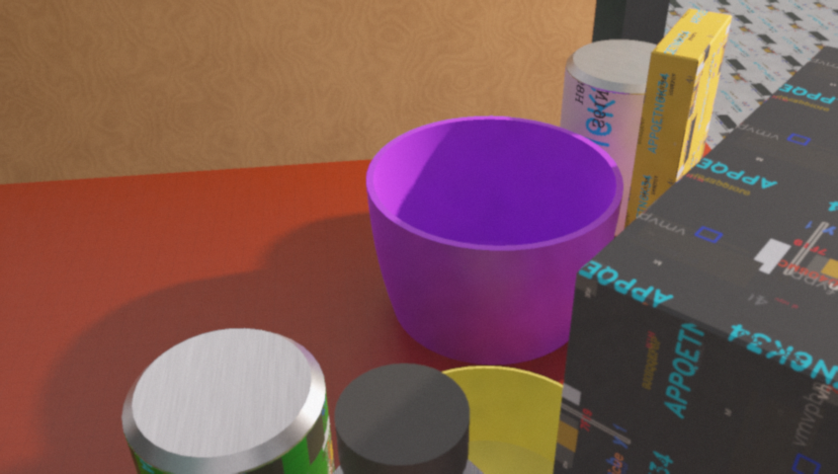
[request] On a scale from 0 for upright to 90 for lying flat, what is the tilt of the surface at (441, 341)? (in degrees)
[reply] 13
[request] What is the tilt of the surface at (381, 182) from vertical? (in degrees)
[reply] 3
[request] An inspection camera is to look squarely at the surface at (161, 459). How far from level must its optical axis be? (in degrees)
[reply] 45
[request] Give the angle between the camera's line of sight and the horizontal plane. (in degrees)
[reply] 35
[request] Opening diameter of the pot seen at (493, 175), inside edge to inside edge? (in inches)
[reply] 5.1
